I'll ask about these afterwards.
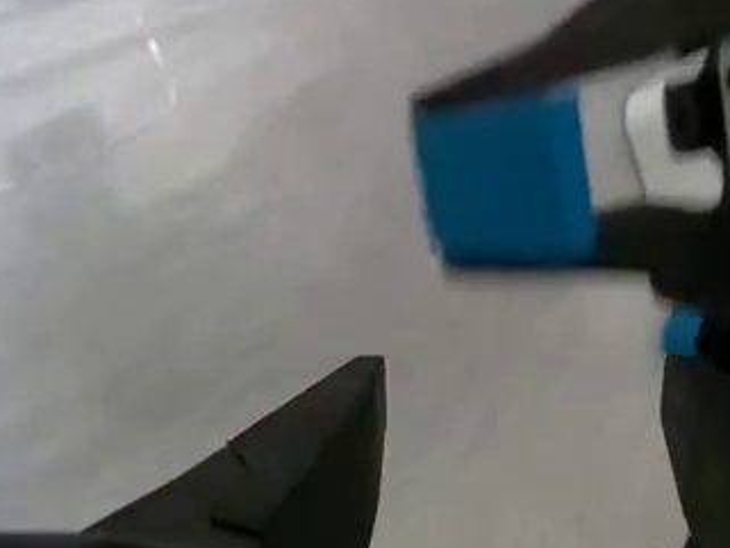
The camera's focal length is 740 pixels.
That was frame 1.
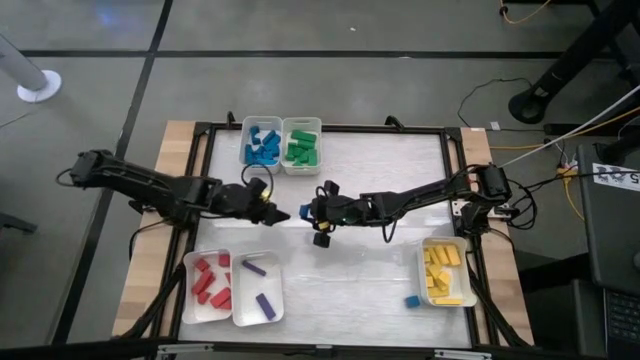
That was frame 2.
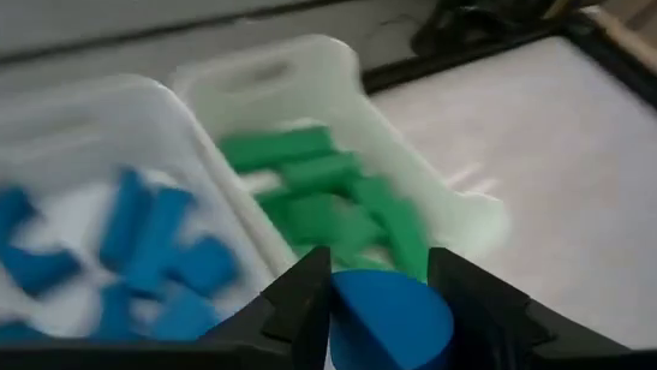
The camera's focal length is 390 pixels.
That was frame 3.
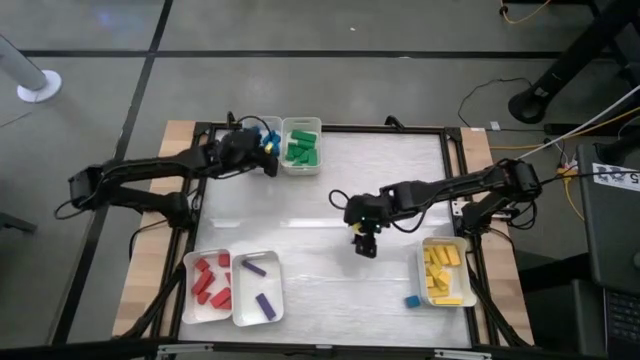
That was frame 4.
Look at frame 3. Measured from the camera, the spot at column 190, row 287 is 224 millimeters away.
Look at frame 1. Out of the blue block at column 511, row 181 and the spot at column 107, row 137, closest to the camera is the blue block at column 511, row 181.
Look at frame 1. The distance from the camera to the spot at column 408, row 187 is 350 millimeters.
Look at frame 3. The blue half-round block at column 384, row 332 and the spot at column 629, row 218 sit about 430 millimeters from each other.
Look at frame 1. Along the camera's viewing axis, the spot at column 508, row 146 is 142 millimeters out.
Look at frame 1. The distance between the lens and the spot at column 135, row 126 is 259 millimeters.
